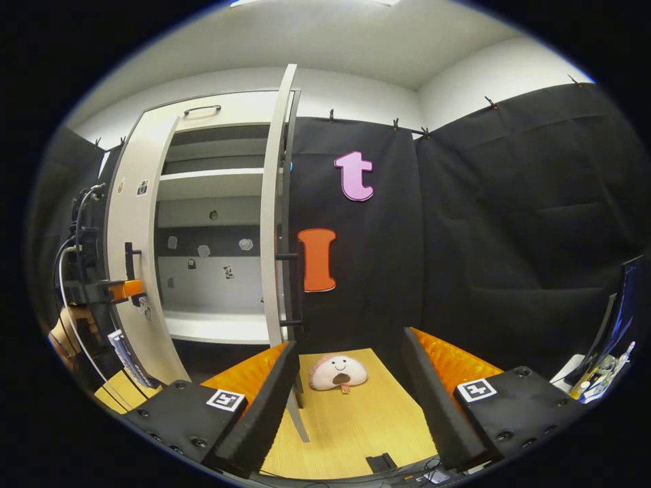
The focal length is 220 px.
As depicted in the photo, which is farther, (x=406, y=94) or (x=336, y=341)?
(x=406, y=94)

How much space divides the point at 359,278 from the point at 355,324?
0.551ft

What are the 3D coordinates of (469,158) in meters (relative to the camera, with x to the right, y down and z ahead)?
(0.438, -0.306, 0.516)

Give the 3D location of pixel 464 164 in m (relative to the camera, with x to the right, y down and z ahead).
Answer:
(0.429, -0.290, 0.536)

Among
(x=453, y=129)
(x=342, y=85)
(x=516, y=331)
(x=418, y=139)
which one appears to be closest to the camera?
(x=516, y=331)

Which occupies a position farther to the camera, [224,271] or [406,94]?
[406,94]

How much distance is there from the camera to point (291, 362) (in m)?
0.119

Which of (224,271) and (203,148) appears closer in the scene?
(203,148)

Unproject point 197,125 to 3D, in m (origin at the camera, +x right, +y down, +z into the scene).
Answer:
(-0.228, -0.232, 0.275)

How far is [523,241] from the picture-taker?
38.2 centimetres

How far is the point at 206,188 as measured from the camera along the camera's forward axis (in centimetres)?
36.7

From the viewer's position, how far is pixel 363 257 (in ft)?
2.093

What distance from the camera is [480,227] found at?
1.675ft

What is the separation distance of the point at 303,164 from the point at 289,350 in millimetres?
605

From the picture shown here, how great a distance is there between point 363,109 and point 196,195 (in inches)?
37.83

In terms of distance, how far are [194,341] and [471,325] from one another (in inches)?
28.08

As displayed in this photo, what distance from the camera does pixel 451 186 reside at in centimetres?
59.9

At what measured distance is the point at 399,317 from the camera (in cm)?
65.7

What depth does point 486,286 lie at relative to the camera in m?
0.482

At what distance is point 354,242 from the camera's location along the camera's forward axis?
0.634 metres

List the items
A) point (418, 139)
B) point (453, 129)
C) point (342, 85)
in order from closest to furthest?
1. point (453, 129)
2. point (418, 139)
3. point (342, 85)

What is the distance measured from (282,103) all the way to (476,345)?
773mm

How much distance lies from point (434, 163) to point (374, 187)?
26.8 cm
